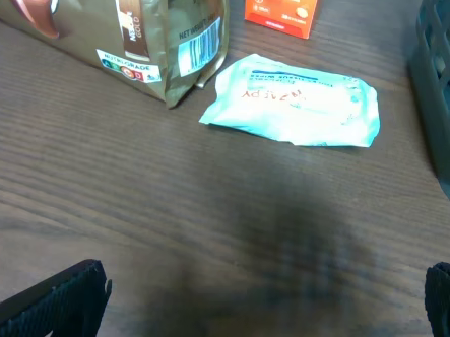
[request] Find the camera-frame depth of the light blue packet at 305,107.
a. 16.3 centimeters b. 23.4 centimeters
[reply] b. 23.4 centimeters
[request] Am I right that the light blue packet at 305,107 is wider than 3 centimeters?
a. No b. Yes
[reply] b. Yes
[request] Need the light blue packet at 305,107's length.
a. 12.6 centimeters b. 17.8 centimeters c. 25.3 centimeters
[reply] a. 12.6 centimeters
